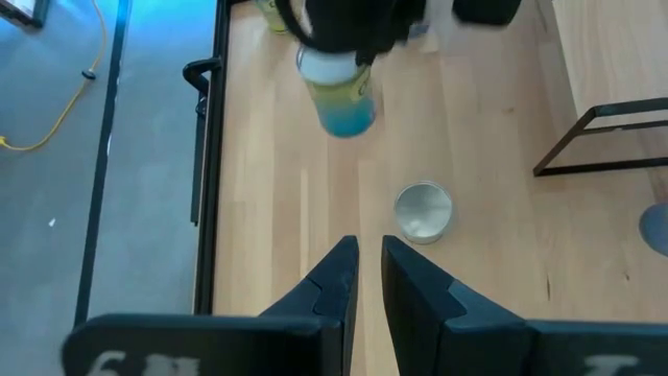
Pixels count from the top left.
In the end effector's frame, where vertically is the blue-labelled can at pixel column 337, row 79 compared with the gripper's line of pointing? [centimetres] Answer: In the wrist view, the vertical jog that puts the tool tip in line with the blue-labelled can at pixel column 337, row 79 is 4.6 centimeters up.
Is the blue-labelled can at pixel column 337, row 79 positioned to the left or right of the gripper in this frame? Answer: Horizontally, the blue-labelled can at pixel column 337, row 79 is offset from the gripper to the left.
Along the gripper's forward direction, how far do the fingertips have left to the blue-labelled can at pixel column 337, row 79? [centimetres] Answer: Measured along the approach axis, the fingertips are short of the blue-labelled can at pixel column 337, row 79 by 21.9 centimeters.
